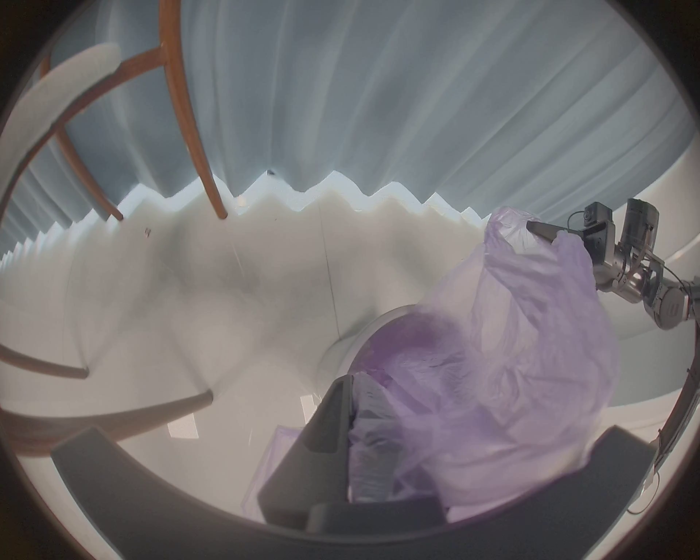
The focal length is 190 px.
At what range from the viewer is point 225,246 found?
0.393 m

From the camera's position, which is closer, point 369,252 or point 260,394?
point 260,394

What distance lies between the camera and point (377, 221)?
561 millimetres

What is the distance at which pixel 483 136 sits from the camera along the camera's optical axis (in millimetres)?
352

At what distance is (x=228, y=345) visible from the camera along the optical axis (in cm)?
33.0

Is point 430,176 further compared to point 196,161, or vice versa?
point 430,176

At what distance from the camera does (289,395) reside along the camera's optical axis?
1.101ft

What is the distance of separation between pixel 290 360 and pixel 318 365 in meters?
0.060

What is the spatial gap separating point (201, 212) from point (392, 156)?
1.665ft

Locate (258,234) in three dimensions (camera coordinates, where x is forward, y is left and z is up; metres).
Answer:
(0.430, 0.225, 0.114)

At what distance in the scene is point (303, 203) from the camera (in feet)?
1.642

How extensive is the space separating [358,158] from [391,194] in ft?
0.693

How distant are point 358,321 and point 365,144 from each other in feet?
1.440

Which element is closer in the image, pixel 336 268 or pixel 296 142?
pixel 296 142

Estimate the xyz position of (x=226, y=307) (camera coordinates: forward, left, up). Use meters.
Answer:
(0.353, 0.259, -0.058)

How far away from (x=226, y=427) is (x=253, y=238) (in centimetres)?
41.9

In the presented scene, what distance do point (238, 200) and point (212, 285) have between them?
0.242 metres

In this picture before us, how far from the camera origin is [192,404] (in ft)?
0.679

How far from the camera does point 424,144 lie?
44.2 cm

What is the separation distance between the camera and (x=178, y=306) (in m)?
0.316

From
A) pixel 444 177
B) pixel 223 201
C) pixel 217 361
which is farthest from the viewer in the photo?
pixel 444 177

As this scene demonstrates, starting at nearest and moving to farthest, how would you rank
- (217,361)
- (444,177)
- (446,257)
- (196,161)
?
(196,161), (217,361), (444,177), (446,257)

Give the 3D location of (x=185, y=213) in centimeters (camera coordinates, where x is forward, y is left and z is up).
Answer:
(38.1, 43.0, 17.7)
